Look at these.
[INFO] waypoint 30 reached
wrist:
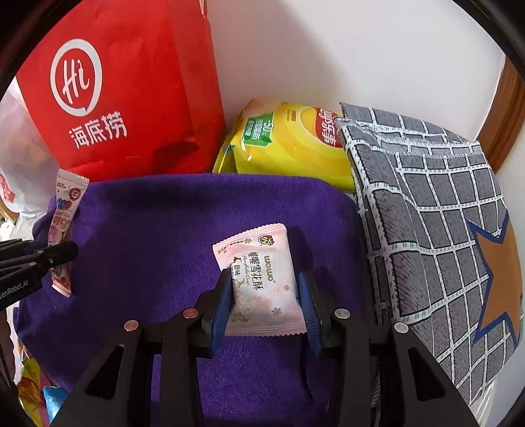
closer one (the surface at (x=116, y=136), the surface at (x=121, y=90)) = the surface at (x=121, y=90)
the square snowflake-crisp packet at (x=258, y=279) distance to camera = 11.2 cm
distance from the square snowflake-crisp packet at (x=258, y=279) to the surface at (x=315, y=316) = 4.6 cm
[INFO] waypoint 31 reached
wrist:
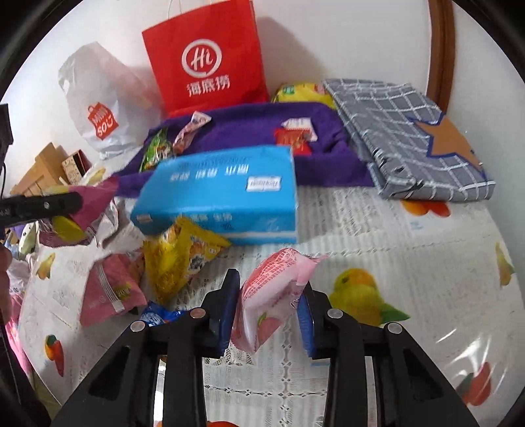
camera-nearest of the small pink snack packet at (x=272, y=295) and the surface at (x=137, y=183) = the small pink snack packet at (x=272, y=295)
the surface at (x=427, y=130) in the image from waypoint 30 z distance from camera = 16.8 cm
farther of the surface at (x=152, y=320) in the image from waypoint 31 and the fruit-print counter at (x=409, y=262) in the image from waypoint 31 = the fruit-print counter at (x=409, y=262) in the image from waypoint 31
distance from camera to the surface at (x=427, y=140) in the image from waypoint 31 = 24.8 cm
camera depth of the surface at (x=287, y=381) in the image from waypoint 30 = 10.0 cm
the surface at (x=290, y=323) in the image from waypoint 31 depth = 14.1 cm
